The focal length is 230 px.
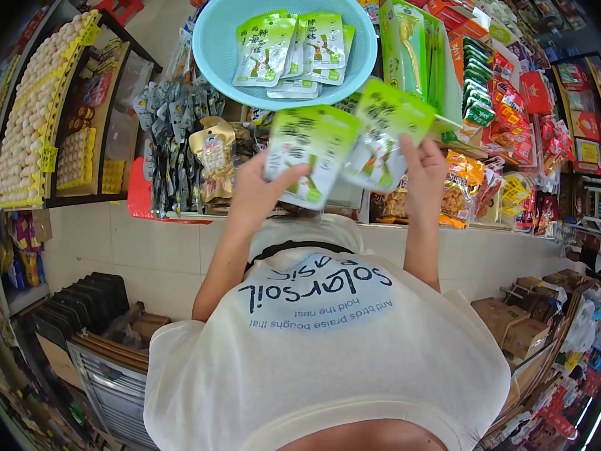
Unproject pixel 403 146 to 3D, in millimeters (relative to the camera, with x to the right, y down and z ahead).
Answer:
(141, -110, 284)

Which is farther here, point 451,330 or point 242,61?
point 242,61

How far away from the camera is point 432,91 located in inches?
13.98

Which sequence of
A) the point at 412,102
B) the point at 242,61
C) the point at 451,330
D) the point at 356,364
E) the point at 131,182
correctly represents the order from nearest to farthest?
the point at 356,364 → the point at 451,330 → the point at 412,102 → the point at 242,61 → the point at 131,182

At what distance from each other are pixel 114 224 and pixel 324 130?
6.097 ft

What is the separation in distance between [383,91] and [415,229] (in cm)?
19.9

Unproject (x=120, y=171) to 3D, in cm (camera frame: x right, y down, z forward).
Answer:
(-118.2, -36.5, 115.7)

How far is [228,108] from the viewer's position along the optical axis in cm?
53.5

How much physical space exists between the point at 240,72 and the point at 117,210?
159.4 cm

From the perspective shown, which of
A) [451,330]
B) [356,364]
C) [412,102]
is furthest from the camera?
[412,102]

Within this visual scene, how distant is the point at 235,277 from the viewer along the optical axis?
33.0cm

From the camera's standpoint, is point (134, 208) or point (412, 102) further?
point (134, 208)

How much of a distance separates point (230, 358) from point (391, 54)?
0.526 meters

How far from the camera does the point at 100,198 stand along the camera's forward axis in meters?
0.927

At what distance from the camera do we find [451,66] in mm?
320

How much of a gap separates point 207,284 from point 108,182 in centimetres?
147.8

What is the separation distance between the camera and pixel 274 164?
0.304 metres

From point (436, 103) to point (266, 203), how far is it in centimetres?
40.5

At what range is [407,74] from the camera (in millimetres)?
333

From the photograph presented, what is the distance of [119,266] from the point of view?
1405 mm

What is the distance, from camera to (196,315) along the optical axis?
0.356 meters

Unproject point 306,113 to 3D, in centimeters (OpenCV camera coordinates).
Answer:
(0.6, -13.4, 25.4)

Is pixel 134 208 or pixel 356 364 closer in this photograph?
pixel 356 364
